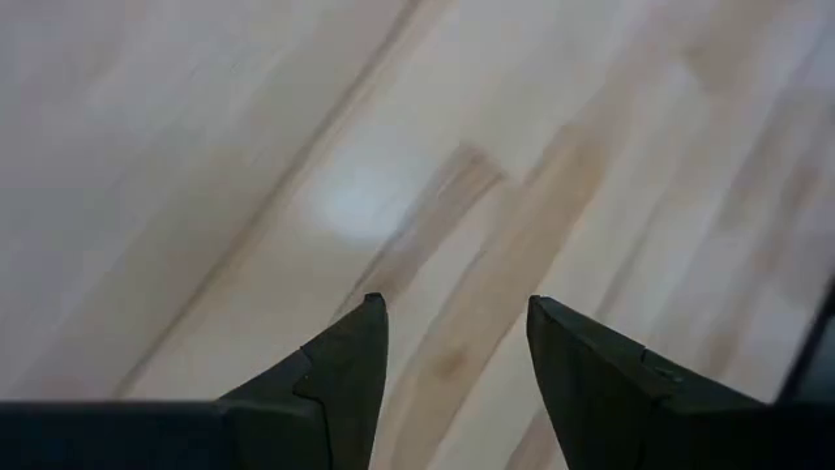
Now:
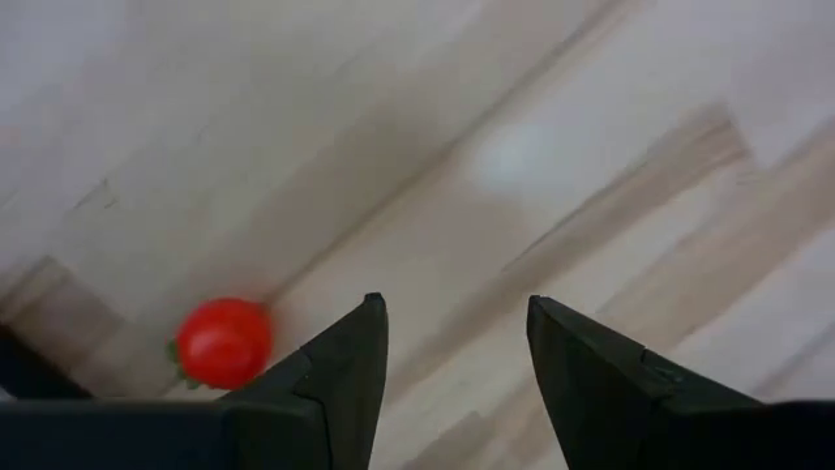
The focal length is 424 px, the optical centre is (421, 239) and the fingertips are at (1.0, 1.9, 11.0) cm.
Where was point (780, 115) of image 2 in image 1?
[516, 142]
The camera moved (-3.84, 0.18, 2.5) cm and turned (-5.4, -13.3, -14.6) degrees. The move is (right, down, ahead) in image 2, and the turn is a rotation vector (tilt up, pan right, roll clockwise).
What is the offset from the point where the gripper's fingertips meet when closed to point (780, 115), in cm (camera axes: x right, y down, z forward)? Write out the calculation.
Match in image 1: (516, 142)
Lens distortion: small
Corrected for the turn = (516, 142) rotated by (5.4, 13.3, 14.6) degrees = (661, 132)
Shift in x = 661 - 780 = -119 px
Pixels from centre = 661 - 421 = 240 px
Depth = (focal length * move right - pixels from centre * move ahead) / shift = (424 * (-3.84) - 240 * 2.5) / (-119) = (-1628.16 - 600) / (-119) = -2228.16 / (-119) = 18.7 cm
Right of the camera: about 16.1 cm
Down from the camera: about -5.5 cm
Offset = (right, down, depth) - fingertips = (16.1, -5.5, 18.7) - (1.0, 1.9, 11.0) = (15.1, -7.4, 7.7) cm
Between the fingers? no
